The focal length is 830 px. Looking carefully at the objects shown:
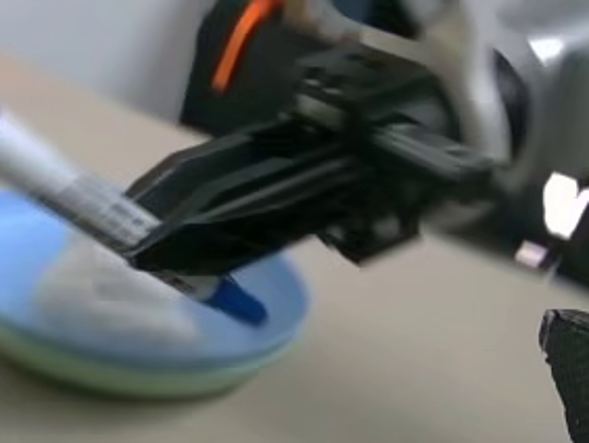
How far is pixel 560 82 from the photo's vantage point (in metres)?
0.286

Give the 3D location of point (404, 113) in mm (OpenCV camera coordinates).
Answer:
(32, -32, 254)

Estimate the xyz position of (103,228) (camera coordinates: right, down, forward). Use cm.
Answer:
(-5.4, 0.2, 22.6)

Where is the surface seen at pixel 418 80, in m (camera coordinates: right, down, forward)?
(0.036, -0.042, 0.255)

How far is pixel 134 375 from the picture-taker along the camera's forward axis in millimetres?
342

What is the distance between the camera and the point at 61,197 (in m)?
0.218

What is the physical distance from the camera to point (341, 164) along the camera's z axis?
0.833 feet

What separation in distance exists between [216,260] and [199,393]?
136 millimetres

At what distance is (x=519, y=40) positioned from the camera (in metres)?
0.278

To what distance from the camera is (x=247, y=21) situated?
1183mm

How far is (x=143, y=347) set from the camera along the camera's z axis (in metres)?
0.353

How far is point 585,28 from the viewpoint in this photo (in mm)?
288

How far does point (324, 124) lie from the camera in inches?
9.95
